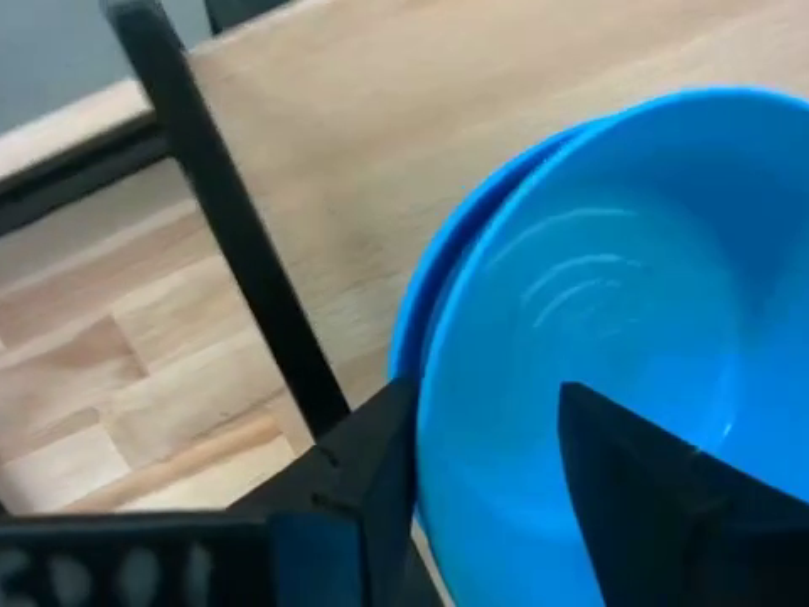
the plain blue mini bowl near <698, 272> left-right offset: Right 5.7 cm.
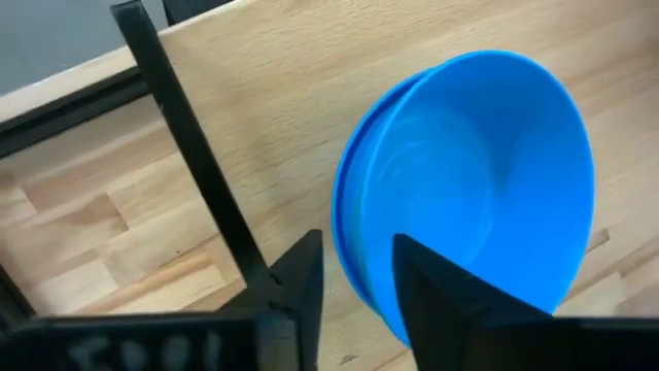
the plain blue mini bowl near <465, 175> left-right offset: Right 5.5 cm.
